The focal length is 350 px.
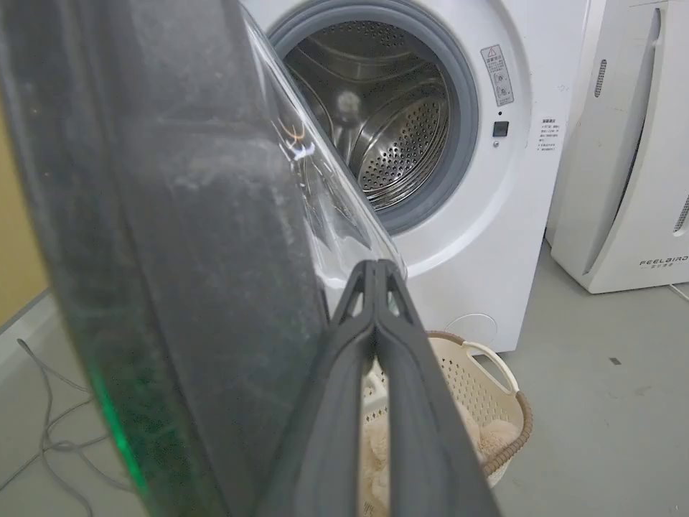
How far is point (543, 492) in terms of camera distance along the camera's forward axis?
503 mm

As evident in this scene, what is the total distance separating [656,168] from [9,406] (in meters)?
1.445

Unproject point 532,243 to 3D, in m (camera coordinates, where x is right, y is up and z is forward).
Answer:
(0.324, 0.026, 0.576)

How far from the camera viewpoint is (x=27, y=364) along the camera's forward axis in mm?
867

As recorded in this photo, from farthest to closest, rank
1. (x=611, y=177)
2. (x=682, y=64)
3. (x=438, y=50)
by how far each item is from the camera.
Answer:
(x=611, y=177)
(x=682, y=64)
(x=438, y=50)

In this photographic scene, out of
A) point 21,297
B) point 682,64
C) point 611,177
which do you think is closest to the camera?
point 682,64

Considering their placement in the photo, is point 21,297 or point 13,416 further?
point 21,297

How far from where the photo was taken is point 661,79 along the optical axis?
583 millimetres

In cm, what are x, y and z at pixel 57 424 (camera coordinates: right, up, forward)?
(-54.9, -31.7, 71.2)

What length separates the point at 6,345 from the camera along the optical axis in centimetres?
89.1

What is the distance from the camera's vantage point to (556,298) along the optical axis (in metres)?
0.888

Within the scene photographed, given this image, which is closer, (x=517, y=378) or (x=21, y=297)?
(x=517, y=378)

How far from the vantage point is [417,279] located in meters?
0.602

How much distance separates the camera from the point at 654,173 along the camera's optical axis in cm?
67.6

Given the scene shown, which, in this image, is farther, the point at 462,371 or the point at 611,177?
the point at 611,177

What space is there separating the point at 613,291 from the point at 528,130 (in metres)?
0.674

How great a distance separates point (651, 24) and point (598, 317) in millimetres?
643

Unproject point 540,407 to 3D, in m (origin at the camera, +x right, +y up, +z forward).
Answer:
(0.367, -0.281, 0.625)

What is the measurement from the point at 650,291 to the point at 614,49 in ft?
2.078

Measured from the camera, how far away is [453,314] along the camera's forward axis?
647 mm

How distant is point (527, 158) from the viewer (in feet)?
1.639

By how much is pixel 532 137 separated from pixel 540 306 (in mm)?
540

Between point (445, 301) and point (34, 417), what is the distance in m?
0.831
